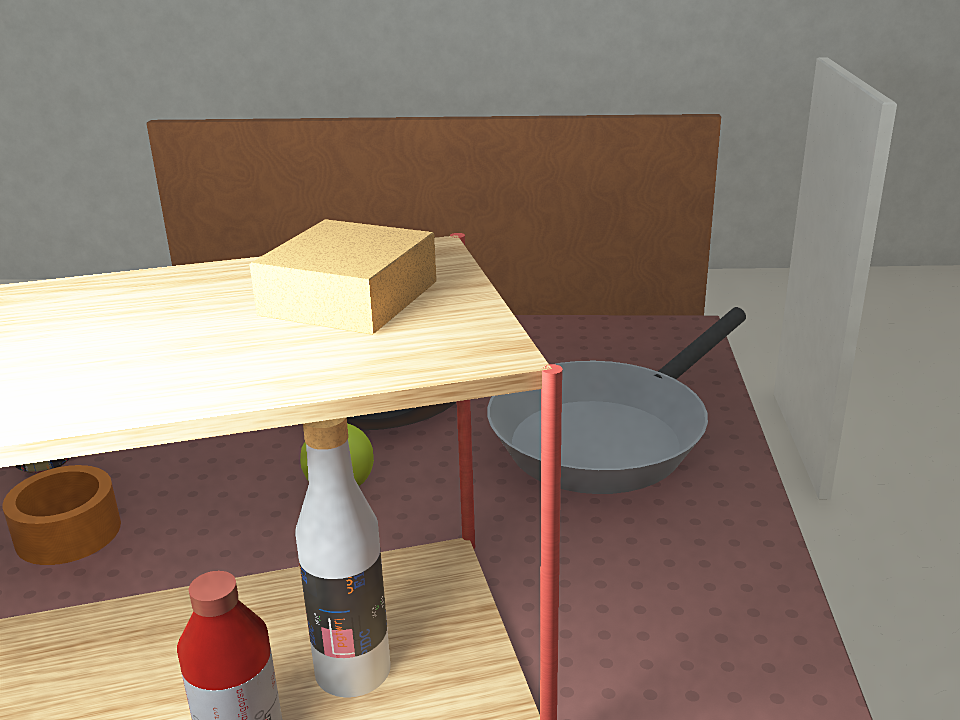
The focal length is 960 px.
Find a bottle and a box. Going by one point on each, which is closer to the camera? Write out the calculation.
Bottle: pixel (341, 569), depth ≈ 68.2 cm
Box: pixel (344, 275), depth ≈ 60.1 cm
Depths: 60.1 < 68.2
Closer: box
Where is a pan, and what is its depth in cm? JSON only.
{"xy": [613, 419], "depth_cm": 111.7}
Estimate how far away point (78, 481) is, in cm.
97.1
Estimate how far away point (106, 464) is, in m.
1.06
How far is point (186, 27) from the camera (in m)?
3.62
